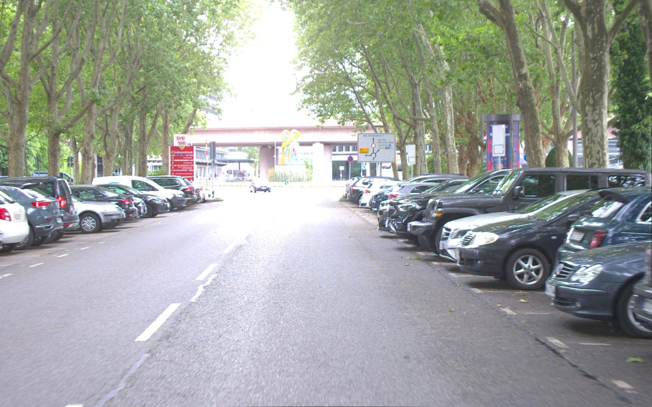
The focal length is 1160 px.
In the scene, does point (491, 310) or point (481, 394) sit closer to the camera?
point (481, 394)

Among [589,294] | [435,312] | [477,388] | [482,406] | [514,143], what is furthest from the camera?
[514,143]

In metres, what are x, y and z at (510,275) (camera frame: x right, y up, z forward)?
(2.60, -1.05, 16.23)

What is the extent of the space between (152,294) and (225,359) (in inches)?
223

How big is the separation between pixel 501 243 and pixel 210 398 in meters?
8.80

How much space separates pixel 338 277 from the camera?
18.3 metres

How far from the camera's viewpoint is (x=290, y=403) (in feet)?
26.6

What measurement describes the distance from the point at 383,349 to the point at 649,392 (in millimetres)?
2879

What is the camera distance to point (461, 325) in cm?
1255

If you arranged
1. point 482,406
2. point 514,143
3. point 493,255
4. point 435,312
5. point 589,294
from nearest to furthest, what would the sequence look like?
1. point 482,406
2. point 589,294
3. point 435,312
4. point 493,255
5. point 514,143

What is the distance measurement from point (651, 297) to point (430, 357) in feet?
6.36

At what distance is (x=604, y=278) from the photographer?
11733 mm

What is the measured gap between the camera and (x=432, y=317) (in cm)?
1341

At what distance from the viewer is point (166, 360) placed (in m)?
9.88

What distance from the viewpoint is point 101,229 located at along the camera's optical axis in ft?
112

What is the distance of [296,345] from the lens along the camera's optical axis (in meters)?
10.9

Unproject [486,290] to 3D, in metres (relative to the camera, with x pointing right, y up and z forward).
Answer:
(2.31, -1.29, 16.57)

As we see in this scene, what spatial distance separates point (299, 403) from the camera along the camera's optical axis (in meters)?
8.14

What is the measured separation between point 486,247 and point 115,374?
837cm

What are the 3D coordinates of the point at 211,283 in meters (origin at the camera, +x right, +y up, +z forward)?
(-1.64, -1.21, 16.96)

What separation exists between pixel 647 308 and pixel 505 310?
409 cm

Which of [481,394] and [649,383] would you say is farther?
[649,383]
